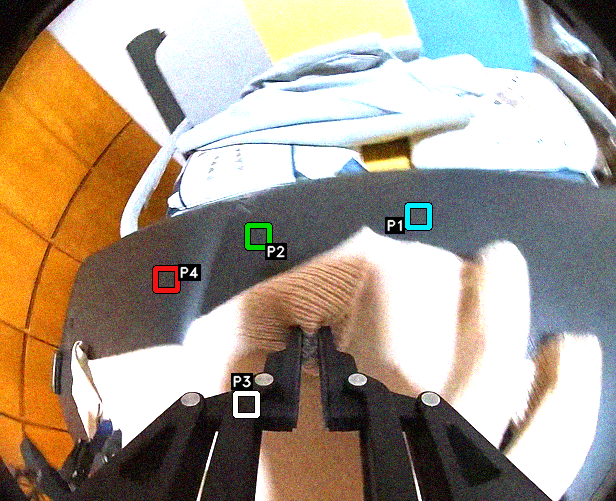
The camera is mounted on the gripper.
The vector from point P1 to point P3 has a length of 5.9 inches.
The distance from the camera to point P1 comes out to 5.8 inches.
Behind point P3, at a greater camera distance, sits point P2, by 5.4 inches.
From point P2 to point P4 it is 5.0 inches.
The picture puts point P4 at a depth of 9.2 inches.
